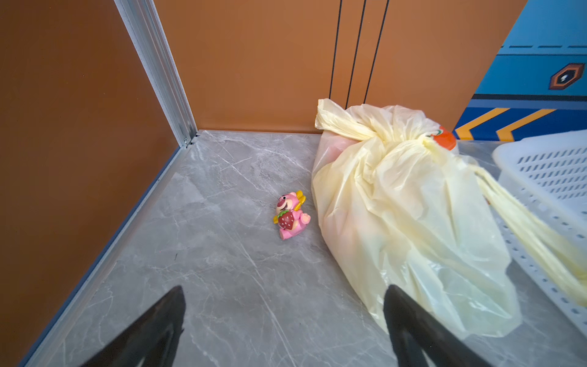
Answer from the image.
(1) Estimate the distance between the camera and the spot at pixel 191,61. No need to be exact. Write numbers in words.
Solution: four hundred seventeen millimetres
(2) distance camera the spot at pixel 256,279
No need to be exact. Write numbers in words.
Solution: two hundred fifty-three millimetres
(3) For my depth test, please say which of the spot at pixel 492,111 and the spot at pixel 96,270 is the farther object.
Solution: the spot at pixel 492,111
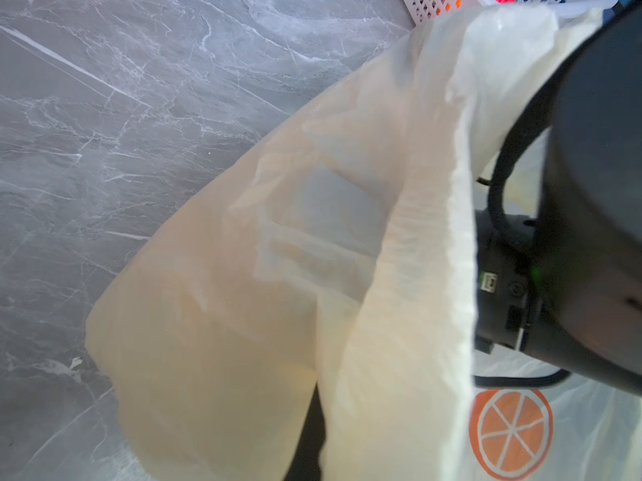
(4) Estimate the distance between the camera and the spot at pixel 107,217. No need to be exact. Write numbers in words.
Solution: two hundred twenty-nine millimetres
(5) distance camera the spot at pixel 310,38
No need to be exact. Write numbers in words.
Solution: three hundred nineteen millimetres
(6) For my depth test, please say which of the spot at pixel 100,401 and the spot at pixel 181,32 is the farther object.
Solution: the spot at pixel 181,32
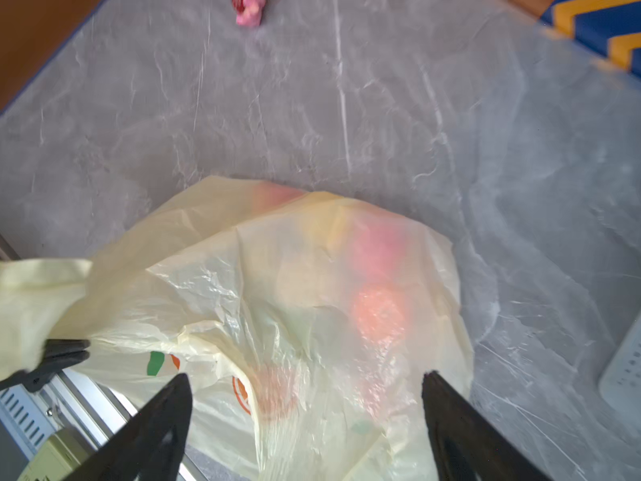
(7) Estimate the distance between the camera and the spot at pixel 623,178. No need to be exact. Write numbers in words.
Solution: three hundred fifty-three millimetres
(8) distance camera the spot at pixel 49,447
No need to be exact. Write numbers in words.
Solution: three hundred eleven millimetres
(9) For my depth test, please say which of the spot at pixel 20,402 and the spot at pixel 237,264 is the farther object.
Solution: the spot at pixel 20,402
